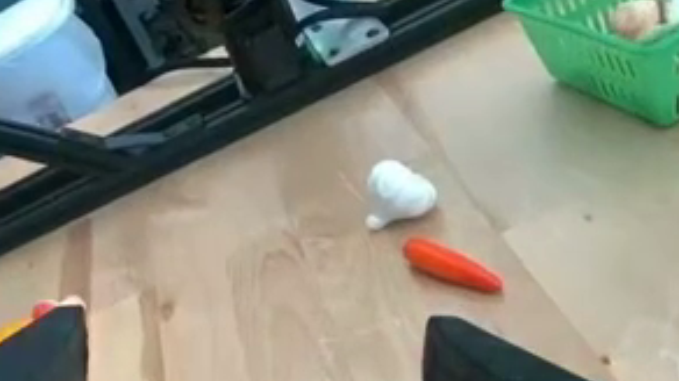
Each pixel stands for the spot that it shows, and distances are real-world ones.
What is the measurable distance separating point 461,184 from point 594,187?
6.8 cm

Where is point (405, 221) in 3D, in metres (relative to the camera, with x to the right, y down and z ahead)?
(0.034, 0.017, 0.427)

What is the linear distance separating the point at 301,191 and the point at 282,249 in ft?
0.172

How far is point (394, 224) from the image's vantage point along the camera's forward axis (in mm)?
429

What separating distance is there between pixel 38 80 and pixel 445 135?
6.439ft

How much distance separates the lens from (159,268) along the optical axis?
474 millimetres

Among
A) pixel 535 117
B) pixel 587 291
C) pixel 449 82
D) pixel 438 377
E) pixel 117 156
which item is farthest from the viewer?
pixel 117 156

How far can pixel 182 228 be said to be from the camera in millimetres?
500

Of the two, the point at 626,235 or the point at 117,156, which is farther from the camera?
the point at 117,156

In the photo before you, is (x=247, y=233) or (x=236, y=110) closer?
(x=247, y=233)

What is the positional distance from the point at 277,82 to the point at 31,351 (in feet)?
1.609

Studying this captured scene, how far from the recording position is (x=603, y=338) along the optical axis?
328mm

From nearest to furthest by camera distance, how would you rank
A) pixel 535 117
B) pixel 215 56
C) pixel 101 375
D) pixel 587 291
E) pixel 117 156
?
pixel 587 291 → pixel 101 375 → pixel 535 117 → pixel 117 156 → pixel 215 56

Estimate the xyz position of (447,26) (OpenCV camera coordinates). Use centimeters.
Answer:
(7.4, -11.7, 57.0)

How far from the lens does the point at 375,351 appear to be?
36.0 cm

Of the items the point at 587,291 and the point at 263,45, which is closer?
the point at 587,291

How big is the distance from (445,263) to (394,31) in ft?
0.807

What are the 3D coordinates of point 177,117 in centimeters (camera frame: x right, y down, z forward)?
(-13.1, -5.9, 60.1)

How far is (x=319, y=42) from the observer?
0.582 meters

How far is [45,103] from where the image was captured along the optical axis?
2.195 metres

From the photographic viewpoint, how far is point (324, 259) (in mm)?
425

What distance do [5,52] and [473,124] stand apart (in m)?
1.999

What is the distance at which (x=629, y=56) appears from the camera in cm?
39.3
